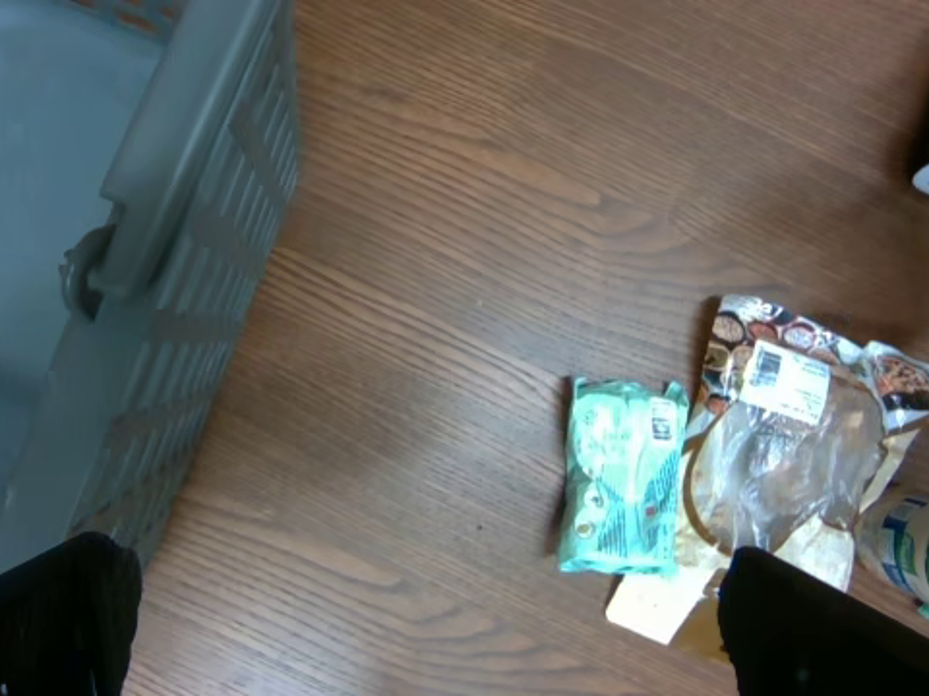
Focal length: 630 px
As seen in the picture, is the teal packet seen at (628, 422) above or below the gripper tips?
Above.

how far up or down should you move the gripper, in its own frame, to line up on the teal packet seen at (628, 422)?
13.9 centimeters down.

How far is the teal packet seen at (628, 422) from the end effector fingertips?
About 32.1 centimeters.

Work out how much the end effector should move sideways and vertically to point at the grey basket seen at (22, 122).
24.5 centimeters left, 3.0 centimeters up.

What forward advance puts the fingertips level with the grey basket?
About 33.2 centimeters.

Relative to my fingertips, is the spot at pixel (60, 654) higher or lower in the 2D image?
Lower.

